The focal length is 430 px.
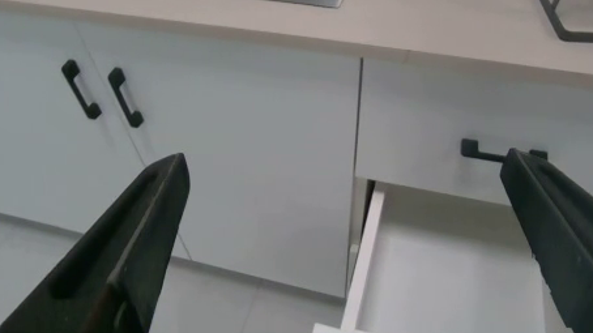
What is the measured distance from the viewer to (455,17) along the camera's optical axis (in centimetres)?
50.7

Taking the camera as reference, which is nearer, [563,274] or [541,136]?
[563,274]

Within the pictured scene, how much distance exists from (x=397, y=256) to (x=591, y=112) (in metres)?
0.396

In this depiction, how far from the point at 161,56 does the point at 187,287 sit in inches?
28.23

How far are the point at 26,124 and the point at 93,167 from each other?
0.133 m

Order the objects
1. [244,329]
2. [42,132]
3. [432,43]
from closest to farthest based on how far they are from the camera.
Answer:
1. [432,43]
2. [42,132]
3. [244,329]

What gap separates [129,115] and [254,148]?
0.193 meters

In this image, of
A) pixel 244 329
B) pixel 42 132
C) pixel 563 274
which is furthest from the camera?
pixel 244 329

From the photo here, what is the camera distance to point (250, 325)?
1047 mm

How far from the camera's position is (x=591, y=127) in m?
0.479

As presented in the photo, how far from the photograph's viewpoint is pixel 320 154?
643 millimetres

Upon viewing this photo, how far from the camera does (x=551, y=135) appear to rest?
0.503 metres

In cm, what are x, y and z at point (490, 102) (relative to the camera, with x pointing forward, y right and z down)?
(49.2, 22.5, -7.4)

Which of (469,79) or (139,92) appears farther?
(139,92)

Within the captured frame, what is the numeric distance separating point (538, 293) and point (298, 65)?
0.558 meters

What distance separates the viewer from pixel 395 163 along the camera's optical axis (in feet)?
2.014

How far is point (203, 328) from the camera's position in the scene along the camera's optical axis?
41.26 inches

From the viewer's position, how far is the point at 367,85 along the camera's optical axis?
0.523 meters

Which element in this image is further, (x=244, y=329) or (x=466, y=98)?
(x=244, y=329)

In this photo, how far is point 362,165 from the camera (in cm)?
63.5

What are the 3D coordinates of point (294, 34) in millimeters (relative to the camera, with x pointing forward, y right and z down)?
(483, -3, -146)

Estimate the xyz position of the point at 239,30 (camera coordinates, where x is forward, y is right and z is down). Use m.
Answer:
(0.498, -0.065, -0.154)

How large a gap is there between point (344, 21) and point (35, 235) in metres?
1.158
